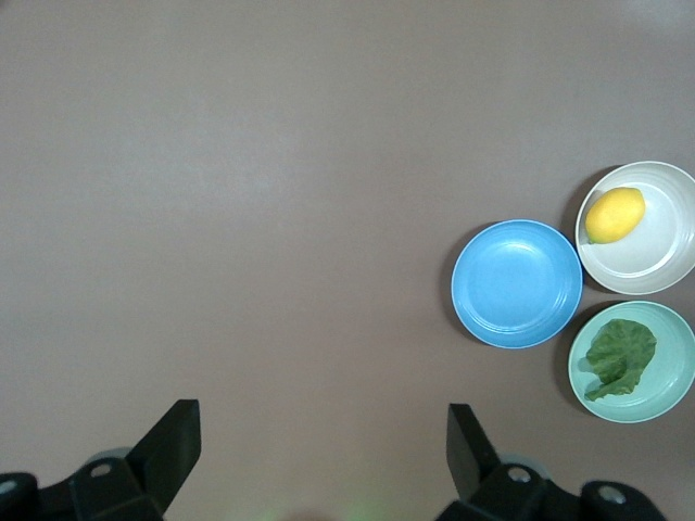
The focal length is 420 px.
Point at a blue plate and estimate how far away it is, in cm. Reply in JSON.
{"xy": [517, 274], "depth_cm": 64.8}
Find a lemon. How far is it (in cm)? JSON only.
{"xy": [614, 216], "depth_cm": 57.6}
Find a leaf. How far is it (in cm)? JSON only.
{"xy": [623, 346], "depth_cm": 65.1}
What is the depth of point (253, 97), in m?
0.62
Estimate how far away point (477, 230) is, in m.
0.65
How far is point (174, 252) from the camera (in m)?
0.66
